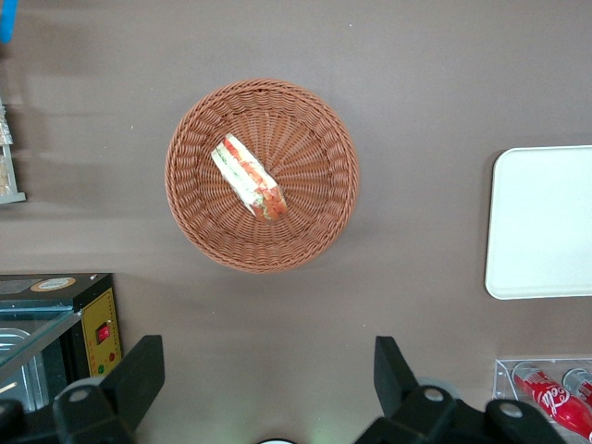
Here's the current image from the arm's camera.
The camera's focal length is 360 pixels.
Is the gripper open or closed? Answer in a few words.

The gripper is open.

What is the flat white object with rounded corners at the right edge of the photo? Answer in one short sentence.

It is a white tray.

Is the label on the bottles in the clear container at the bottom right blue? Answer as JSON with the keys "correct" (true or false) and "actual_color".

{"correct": false, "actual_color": "red"}

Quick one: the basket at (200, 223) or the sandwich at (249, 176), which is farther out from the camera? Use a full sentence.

Between the sandwich at (249, 176) and the basket at (200, 223), the more distant from the lens is the basket.

